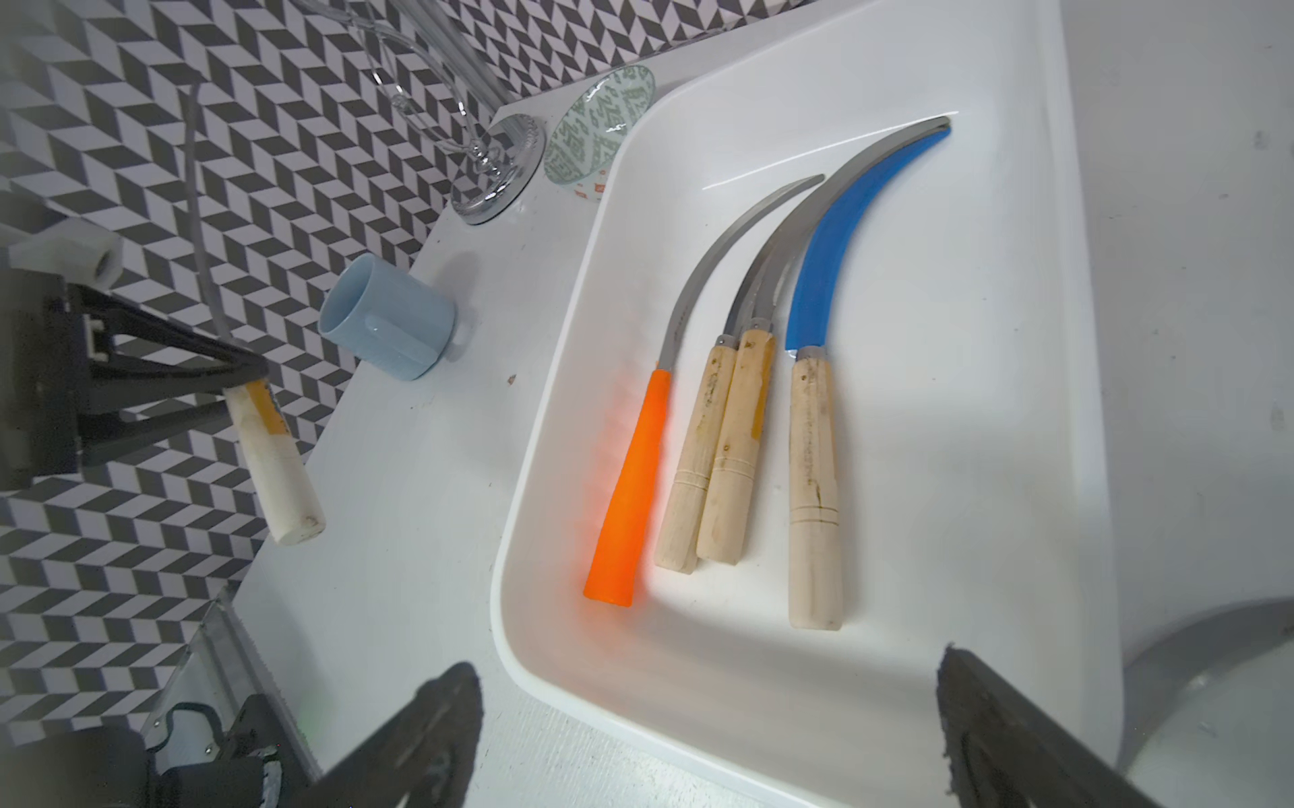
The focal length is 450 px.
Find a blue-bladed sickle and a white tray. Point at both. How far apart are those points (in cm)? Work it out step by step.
Blue-bladed sickle: at (815, 590), depth ≈ 19.9 cm
White tray: at (802, 716), depth ≈ 18.9 cm
Difference in the image plane ≈ 4.7 cm
Depth difference = 19.9 - 18.9 = 1.0 cm
Total distance = √(difference in the image plane² + depth difference²) = √(4.7² + 1.0²) = 4.8 cm
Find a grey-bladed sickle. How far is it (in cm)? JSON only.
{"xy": [779, 197], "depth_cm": 31.8}
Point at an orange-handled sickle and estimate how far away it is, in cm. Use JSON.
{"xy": [617, 553], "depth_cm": 26.1}
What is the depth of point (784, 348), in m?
0.264
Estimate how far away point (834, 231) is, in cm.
27.4
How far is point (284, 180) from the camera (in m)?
0.530
